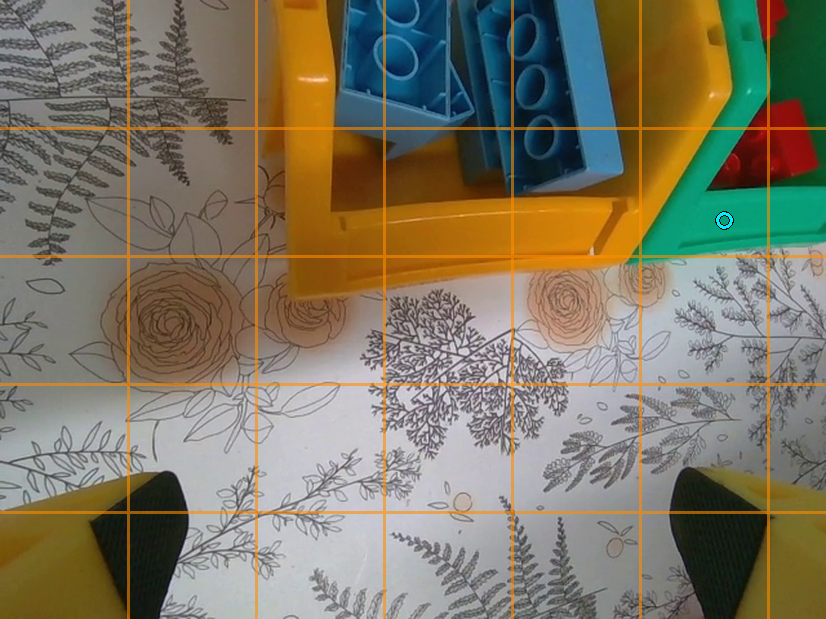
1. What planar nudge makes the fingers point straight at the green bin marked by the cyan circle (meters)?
right by 0.110 and up by 0.022
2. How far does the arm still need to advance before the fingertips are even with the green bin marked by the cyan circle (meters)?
0.110
